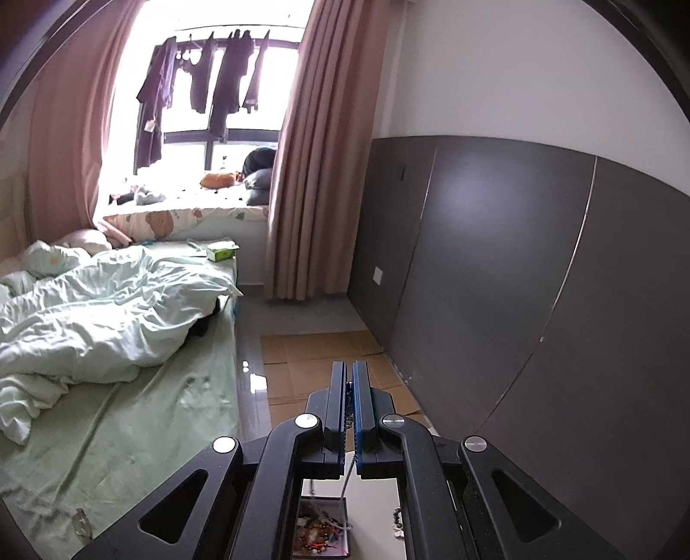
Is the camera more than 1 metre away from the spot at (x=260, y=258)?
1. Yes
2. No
1. Yes
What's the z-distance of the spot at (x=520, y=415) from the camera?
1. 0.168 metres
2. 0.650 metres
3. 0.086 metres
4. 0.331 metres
2. 0.650 metres
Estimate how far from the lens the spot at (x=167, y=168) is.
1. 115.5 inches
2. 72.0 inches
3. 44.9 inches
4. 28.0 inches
2. 72.0 inches
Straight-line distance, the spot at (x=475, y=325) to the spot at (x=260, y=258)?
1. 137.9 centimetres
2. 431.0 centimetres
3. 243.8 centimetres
1. 137.9 centimetres
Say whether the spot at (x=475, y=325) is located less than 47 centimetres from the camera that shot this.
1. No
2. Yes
1. No
